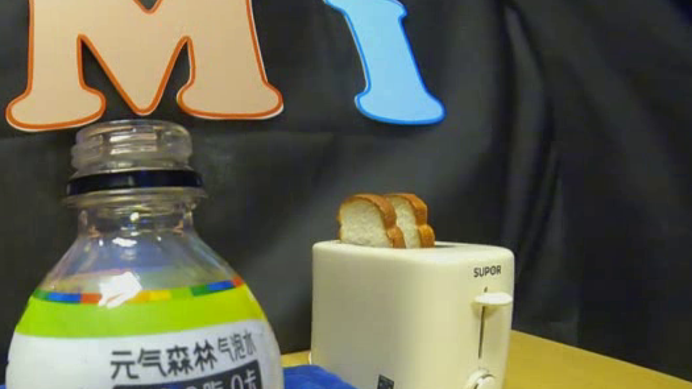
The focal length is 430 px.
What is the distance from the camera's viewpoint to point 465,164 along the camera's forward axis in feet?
2.539

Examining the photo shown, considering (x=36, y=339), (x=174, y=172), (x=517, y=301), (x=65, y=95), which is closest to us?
(x=36, y=339)

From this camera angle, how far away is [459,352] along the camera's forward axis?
0.296 metres

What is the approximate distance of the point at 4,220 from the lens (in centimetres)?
36.7

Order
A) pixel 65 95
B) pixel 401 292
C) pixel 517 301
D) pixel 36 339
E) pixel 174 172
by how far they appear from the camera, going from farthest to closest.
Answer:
pixel 517 301 > pixel 65 95 > pixel 401 292 > pixel 174 172 > pixel 36 339

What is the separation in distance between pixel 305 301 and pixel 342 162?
0.231 meters

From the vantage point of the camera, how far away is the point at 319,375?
346 millimetres

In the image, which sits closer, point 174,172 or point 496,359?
point 174,172

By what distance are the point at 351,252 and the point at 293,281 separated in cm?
22.8

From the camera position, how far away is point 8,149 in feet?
1.247

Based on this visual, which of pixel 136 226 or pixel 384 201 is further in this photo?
pixel 384 201

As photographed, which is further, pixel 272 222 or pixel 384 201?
pixel 272 222

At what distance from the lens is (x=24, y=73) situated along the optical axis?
400mm

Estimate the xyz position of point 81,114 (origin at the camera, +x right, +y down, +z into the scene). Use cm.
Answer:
(-30.1, -12.8, 43.2)

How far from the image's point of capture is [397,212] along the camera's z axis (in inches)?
14.96

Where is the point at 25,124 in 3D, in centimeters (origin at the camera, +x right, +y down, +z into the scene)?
(-35.8, -11.9, 39.2)

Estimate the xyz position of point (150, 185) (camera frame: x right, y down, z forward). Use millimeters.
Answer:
(-37, -3, 75)

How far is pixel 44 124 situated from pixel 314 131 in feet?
1.186

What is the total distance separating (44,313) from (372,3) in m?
0.806

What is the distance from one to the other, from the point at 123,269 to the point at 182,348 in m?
0.020

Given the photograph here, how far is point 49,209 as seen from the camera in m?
0.400

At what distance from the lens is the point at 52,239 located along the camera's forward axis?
1.301ft

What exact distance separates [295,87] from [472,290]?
42.0cm
